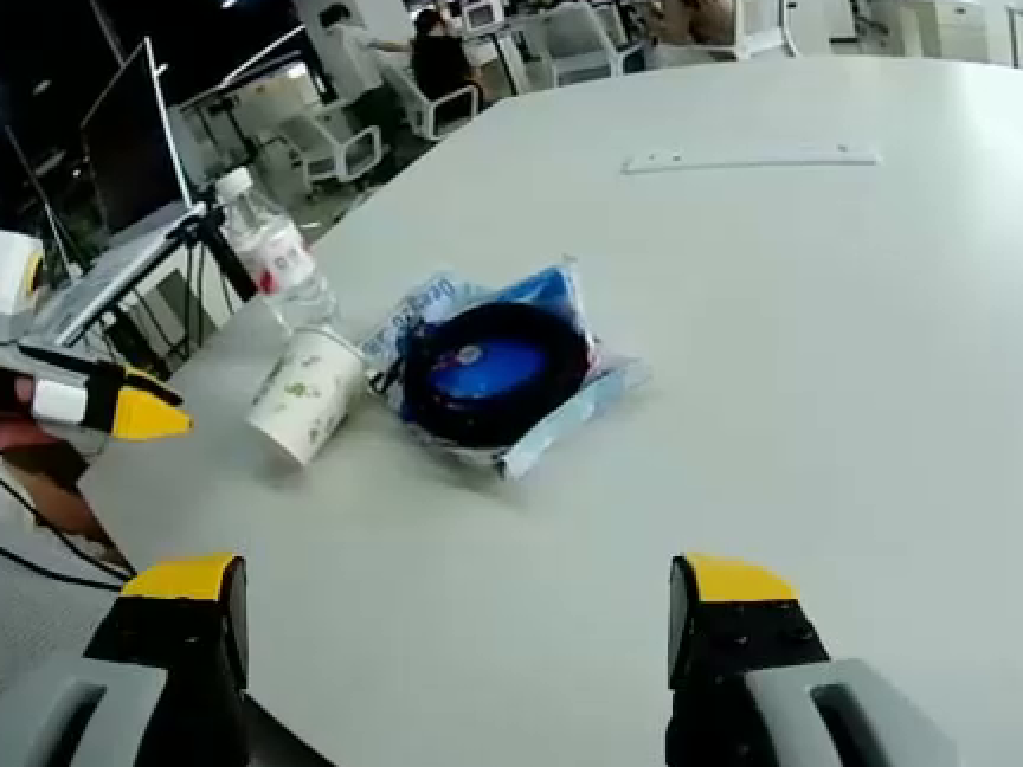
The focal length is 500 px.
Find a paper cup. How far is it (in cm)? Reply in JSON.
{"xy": [304, 401], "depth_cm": 30.6}
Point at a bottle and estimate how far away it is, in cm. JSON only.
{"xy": [266, 240], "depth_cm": 40.3}
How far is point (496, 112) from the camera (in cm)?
103.8
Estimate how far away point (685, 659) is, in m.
0.07
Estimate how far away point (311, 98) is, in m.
4.56
